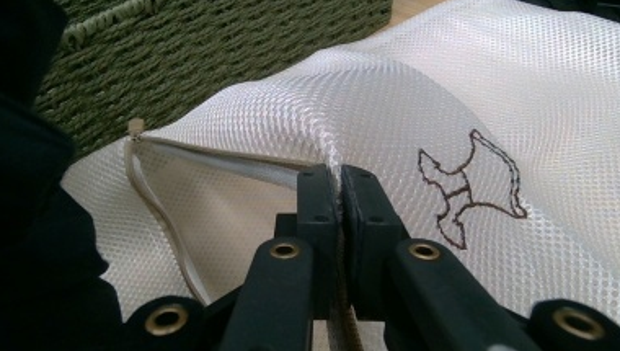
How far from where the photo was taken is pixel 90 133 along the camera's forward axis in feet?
0.74

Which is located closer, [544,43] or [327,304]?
[327,304]

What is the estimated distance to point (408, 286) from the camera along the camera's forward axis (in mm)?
66

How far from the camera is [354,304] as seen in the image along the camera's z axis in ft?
0.27

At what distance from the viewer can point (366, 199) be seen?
8.8cm

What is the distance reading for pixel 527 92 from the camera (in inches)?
10.80

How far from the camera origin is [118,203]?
0.21 m

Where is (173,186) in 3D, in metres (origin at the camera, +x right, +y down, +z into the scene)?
(-0.078, 0.007, 0.201)

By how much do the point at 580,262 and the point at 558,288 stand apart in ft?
0.06

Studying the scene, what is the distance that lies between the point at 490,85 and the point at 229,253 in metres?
0.24

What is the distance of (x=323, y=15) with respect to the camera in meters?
0.30

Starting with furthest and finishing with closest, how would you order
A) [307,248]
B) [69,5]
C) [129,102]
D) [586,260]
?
[69,5] > [129,102] > [586,260] > [307,248]

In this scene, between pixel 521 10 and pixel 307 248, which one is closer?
pixel 307 248

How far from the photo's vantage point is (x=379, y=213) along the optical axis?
83mm

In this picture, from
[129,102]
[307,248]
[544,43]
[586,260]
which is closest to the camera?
[307,248]

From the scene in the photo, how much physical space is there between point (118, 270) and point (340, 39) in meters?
0.26

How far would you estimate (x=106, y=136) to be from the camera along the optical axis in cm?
23.5

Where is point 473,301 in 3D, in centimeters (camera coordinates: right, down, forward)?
(2.7, 2.1, 5.9)

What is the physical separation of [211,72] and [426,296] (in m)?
0.24

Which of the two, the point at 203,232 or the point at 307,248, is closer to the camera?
the point at 307,248

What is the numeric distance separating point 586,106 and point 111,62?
12.72 inches

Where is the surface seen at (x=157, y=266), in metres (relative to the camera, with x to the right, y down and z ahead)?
(-0.083, 0.050, 0.190)

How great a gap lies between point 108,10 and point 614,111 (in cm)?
33.5
